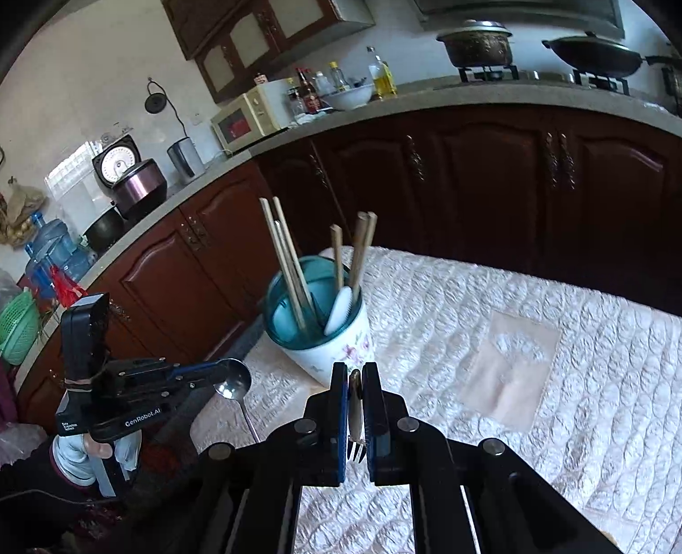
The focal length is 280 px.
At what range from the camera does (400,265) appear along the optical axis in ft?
1.404

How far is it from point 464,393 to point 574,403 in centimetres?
14.1

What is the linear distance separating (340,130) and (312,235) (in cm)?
59.8

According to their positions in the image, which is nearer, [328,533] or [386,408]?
[386,408]

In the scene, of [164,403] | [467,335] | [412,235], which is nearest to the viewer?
[164,403]

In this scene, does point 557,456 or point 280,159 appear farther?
point 280,159

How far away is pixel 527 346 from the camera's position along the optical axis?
0.905ft

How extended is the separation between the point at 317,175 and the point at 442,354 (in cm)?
89.4

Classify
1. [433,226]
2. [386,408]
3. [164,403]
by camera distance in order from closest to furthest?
1. [386,408]
2. [164,403]
3. [433,226]

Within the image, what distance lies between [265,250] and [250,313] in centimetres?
31.9

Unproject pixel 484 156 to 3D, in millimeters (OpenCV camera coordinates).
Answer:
(381, -336, 622)

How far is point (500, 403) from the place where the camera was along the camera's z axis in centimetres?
24.7

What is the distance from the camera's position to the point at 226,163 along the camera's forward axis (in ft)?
3.530

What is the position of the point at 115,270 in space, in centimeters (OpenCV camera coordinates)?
(-86.1, -5.1, 79.5)

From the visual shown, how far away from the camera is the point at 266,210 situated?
0.329m

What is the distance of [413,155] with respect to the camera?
2.475 feet

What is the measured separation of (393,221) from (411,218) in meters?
0.077

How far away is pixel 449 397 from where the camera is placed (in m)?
0.282

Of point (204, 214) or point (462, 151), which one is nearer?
point (462, 151)

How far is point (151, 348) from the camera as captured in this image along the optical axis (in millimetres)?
940

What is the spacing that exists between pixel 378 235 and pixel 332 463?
105.0cm

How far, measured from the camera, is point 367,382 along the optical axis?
10.7 centimetres

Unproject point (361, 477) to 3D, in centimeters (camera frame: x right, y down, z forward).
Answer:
(2.1, 21.6, 24.1)
